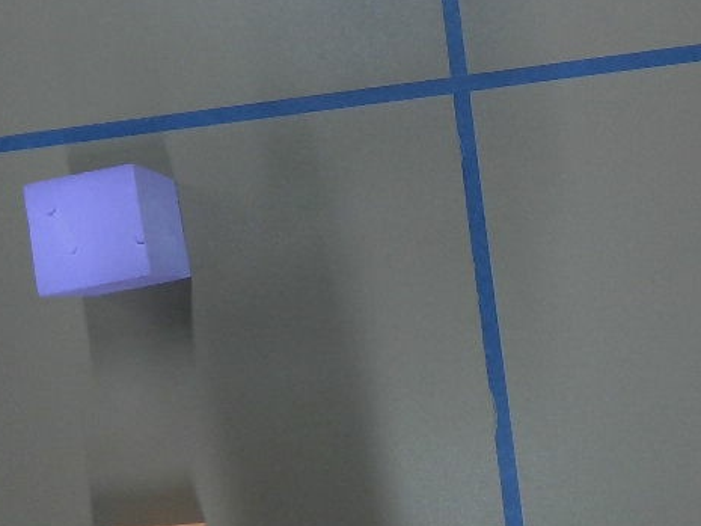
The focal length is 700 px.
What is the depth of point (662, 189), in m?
0.408
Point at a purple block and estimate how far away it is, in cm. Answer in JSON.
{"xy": [106, 225], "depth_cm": 36.2}
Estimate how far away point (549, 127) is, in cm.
41.4
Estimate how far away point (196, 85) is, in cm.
42.8
